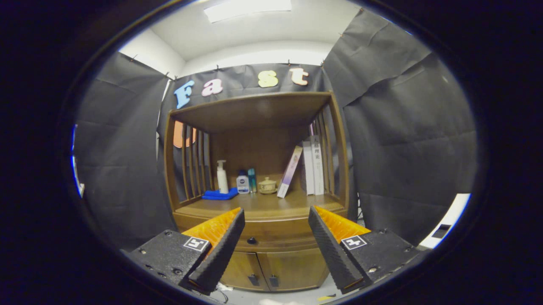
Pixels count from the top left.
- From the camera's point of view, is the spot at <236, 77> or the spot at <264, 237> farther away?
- the spot at <236, 77>
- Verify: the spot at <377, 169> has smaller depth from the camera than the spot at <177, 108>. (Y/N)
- Y
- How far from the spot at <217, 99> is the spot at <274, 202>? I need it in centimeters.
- approximately 121.8 centimeters
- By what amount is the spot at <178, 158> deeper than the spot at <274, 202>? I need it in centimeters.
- approximately 52.2 centimeters
